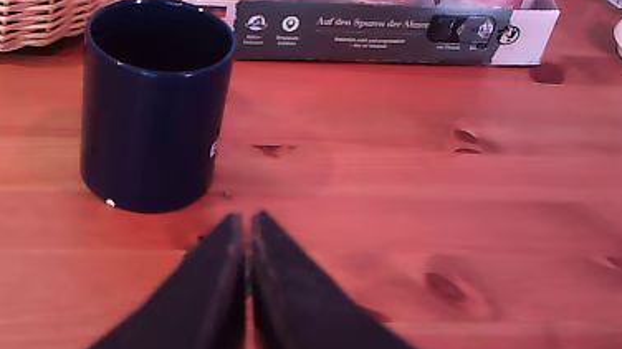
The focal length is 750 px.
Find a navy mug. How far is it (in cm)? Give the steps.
Location: (157, 101)
Edges: (84, 103), (224, 108)
Apparent span = √((224 − 84)² + (108 − 103)²) = 140 px
Physical span ≈ 7.6 cm
Distance = focal length × physical span / apparent span = 750 × 7.6 / 140 = 40.7 cm
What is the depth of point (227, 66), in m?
0.399
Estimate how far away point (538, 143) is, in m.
0.535
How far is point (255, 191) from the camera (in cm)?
45.4
